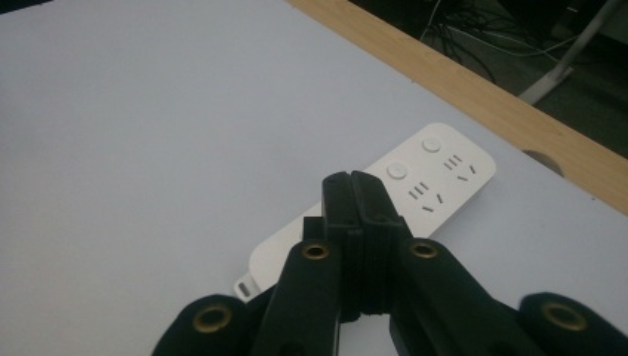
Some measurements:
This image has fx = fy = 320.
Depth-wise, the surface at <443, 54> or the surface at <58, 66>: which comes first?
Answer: Comparing how far the surface at <443, 54> and the surface at <58, 66> are from the camera, the nearer is the surface at <58, 66>.
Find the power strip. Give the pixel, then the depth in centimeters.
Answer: <413, 195>, 23.6cm
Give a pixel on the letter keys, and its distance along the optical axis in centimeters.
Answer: I can't tell, because I don't see any letter keys.
